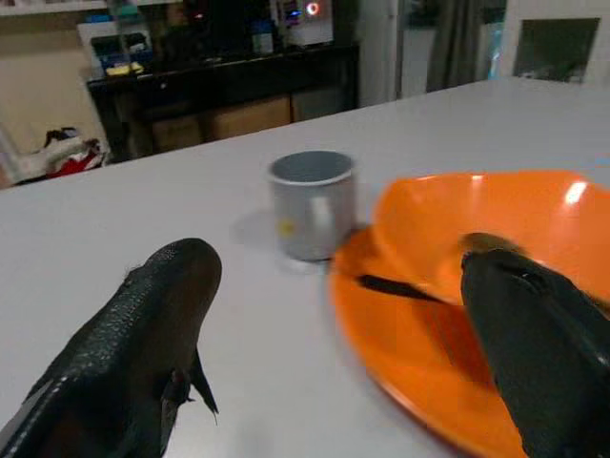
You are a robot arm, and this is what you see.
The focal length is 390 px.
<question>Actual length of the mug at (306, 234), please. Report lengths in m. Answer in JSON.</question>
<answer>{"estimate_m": 0.103}</answer>
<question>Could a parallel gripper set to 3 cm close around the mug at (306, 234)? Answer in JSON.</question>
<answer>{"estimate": false}</answer>
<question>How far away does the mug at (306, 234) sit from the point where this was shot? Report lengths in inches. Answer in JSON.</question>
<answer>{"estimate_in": 12.7}</answer>
